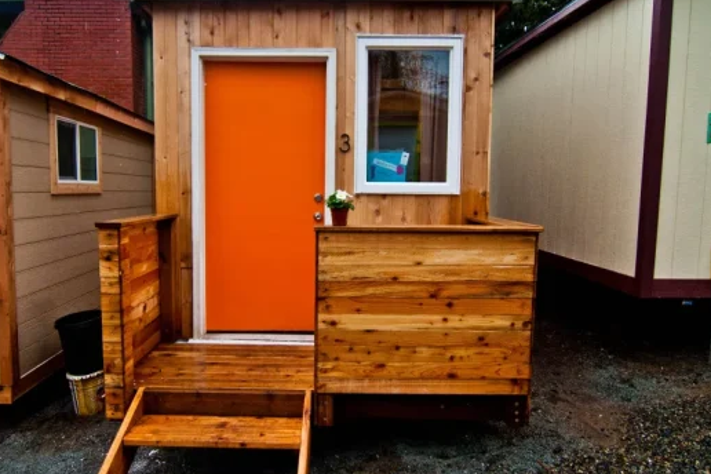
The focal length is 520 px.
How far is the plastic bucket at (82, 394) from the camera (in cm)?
362.7
